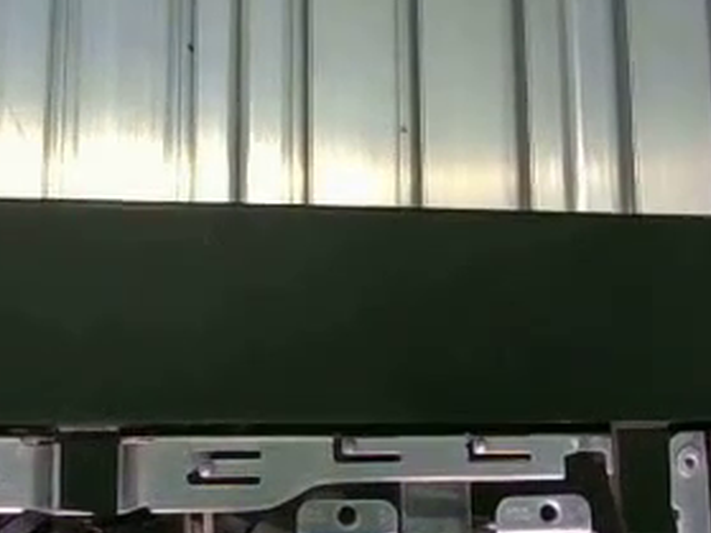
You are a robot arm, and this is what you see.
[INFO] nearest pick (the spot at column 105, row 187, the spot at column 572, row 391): spot at column 572, row 391
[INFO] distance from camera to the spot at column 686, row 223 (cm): 18
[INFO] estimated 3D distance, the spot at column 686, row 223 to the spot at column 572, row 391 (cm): 4
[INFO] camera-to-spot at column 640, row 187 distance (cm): 38
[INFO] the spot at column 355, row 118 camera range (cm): 36
